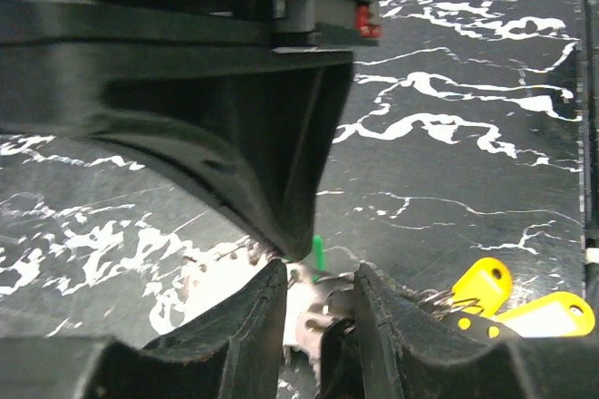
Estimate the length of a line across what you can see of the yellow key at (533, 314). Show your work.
Physical size ≈ 3.9 cm
Endpoints: (501, 314), (593, 314)
Size in the image = 593 − 501 = 92 px
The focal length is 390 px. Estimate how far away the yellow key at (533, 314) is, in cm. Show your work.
Distance = focal length × physical size / size in the image = 390 × 3.9 / 92 = 16.5 cm
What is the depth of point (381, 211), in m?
0.225
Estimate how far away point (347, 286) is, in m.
0.195
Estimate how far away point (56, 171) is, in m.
0.293
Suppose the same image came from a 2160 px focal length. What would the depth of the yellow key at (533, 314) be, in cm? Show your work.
Distance = focal length × physical size / size in the image = 2160 × 3.9 / 92 = 91.6 cm
